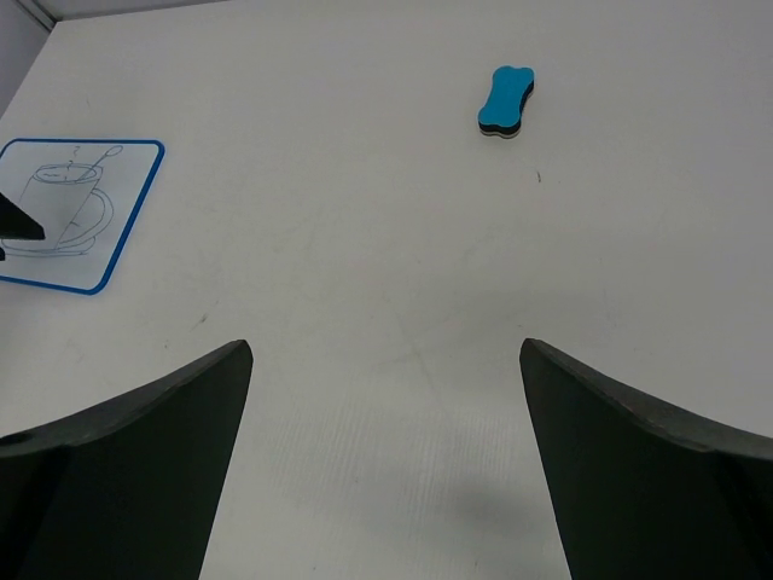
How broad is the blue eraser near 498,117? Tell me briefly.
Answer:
roughly 3.5 centimeters
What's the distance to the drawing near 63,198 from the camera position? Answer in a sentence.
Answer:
Its depth is about 60.2 centimeters.
